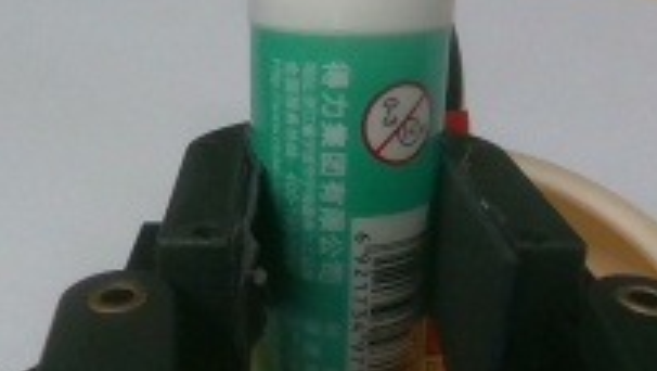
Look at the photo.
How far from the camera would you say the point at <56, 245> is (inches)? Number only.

9.7

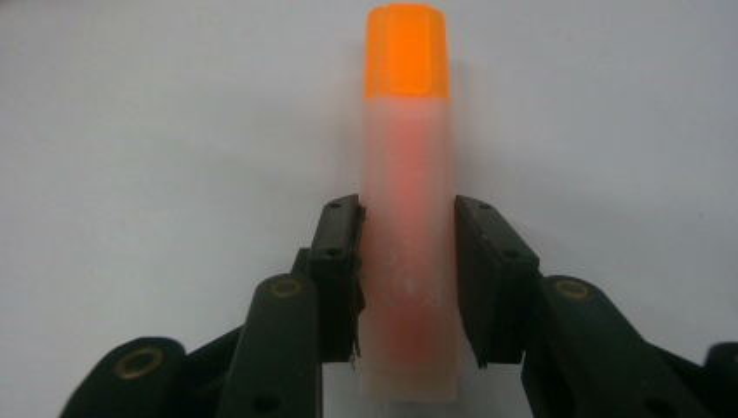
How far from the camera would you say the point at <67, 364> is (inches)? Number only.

4.4

